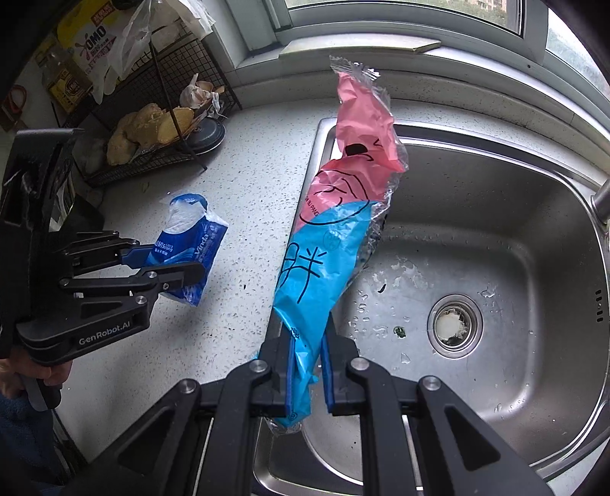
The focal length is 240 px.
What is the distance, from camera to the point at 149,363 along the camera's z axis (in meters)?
0.196

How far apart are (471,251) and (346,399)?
42.5 cm

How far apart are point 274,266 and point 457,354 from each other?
0.330m

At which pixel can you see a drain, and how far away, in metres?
(454, 324), 0.325 metres

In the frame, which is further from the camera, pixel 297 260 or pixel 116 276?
pixel 116 276

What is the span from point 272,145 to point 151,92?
287 mm

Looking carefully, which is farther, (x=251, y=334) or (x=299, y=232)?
(x=251, y=334)

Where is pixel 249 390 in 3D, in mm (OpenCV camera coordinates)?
(-18, 42, 63)

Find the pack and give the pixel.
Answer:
(191, 244)

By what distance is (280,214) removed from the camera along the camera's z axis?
0.229m

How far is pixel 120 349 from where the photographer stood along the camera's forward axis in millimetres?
211

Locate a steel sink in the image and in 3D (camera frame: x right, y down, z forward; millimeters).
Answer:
(496,248), at (376, -21, 342)

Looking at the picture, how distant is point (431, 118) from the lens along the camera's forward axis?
0.244m

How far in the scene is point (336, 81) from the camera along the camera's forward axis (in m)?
0.288

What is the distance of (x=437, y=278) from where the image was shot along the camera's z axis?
1.178 ft

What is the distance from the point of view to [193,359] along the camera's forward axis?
0.190 metres

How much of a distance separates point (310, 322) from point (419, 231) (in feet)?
1.207

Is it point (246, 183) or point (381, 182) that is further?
point (246, 183)

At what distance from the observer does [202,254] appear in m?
0.170

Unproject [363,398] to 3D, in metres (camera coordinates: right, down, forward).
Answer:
(0.018, 0.045, 0.062)
